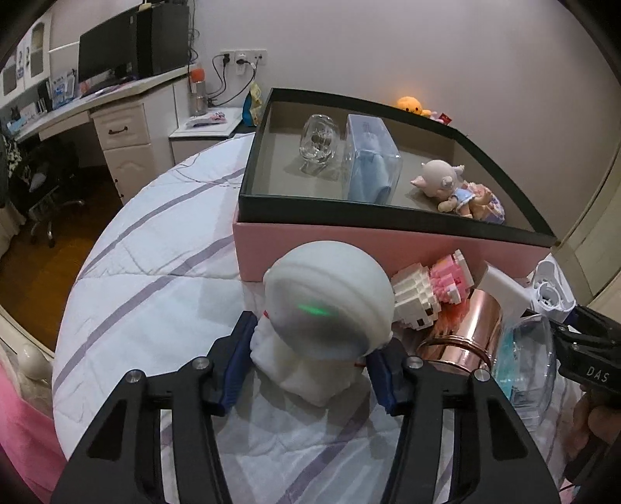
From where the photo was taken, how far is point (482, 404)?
0.048m

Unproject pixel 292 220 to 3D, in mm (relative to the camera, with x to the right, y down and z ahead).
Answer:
(-5, -16, 107)

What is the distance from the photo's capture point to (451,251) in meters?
0.126

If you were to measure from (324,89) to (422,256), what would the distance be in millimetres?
1255

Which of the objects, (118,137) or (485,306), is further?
(118,137)

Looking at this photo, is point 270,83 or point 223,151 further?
point 270,83

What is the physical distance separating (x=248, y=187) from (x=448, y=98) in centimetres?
148.4

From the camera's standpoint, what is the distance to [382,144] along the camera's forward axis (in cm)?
14.6

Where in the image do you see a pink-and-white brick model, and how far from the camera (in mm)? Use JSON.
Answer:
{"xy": [431, 291], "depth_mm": 106}

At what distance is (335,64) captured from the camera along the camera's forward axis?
920 mm

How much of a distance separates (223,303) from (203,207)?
0.085 meters

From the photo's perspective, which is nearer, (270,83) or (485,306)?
(485,306)

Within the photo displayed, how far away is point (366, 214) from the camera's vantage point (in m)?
0.107

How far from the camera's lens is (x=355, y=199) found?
0.156 m

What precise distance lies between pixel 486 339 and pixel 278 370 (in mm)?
99

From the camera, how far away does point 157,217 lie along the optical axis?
6.23 inches

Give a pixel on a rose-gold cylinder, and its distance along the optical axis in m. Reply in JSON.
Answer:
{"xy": [466, 330], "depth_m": 0.092}

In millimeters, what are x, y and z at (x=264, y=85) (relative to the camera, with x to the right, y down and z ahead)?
(-214, -896, 1015)

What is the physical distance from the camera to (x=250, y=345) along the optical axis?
0.323ft
